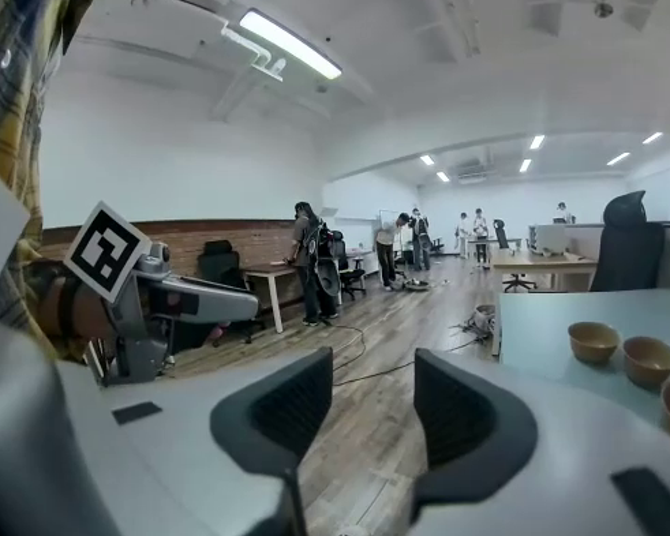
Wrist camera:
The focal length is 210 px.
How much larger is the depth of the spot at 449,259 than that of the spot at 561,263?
4.27m

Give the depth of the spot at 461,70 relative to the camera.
1.67m

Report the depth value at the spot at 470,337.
1.61m

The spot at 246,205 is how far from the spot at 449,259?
5.07m

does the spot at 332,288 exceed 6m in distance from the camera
Nope

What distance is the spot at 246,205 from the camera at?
2.64m

